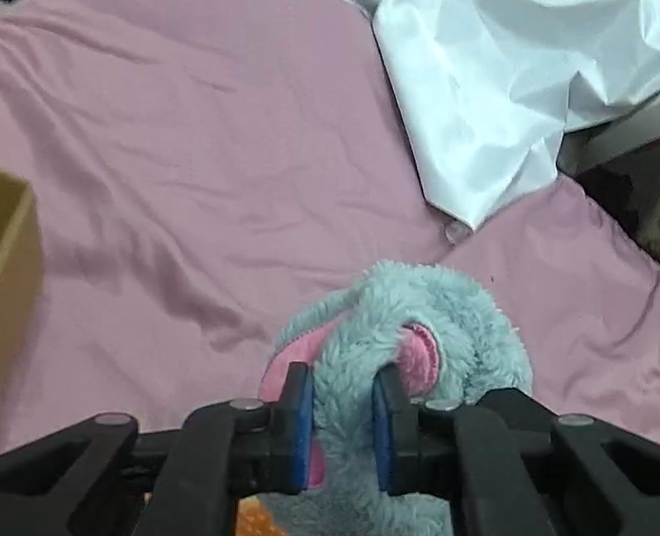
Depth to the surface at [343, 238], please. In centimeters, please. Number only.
41.0

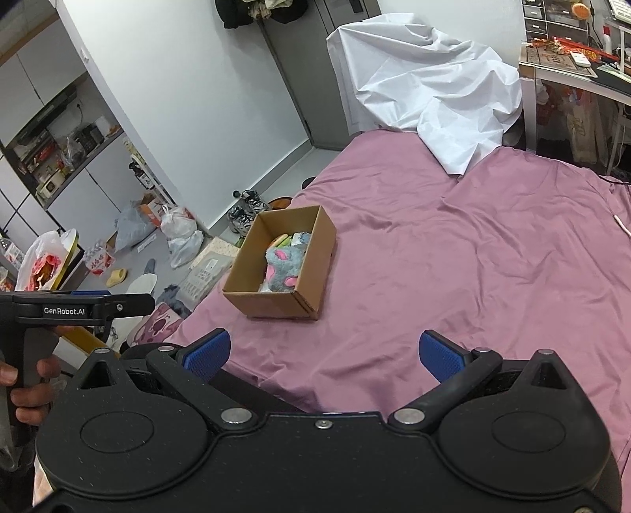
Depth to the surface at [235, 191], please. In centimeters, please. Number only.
156.8

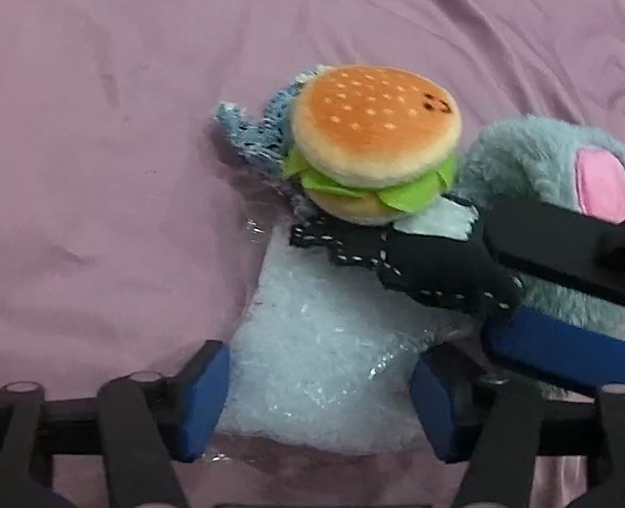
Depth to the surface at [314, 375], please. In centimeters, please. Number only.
13.9

